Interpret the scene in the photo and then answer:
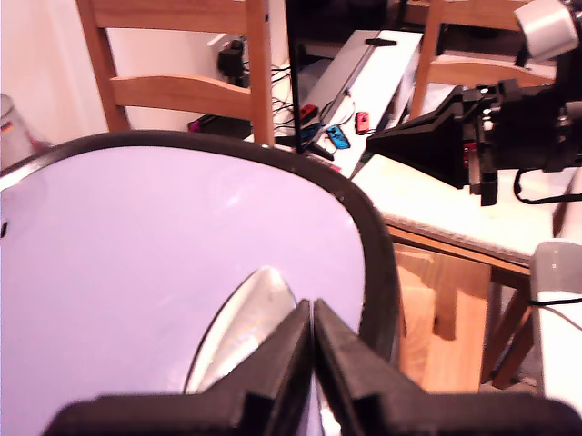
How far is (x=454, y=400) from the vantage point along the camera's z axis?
0.182 ft

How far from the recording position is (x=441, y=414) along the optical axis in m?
0.053

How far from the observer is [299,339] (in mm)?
102

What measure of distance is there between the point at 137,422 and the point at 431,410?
0.038 metres

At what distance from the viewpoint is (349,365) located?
0.289 feet

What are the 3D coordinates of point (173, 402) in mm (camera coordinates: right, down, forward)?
(-17, 26, 57)

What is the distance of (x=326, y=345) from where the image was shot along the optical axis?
0.100 metres

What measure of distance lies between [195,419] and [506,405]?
0.133ft

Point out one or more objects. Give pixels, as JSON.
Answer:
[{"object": "metal button", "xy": [244, 319]}]

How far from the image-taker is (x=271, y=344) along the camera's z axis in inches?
3.91

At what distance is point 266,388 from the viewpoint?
0.265 feet

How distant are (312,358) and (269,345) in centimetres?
2.4

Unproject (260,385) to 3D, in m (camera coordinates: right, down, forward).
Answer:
(-0.007, 0.034, 0.082)

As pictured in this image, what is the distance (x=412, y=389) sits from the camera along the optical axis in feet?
0.260
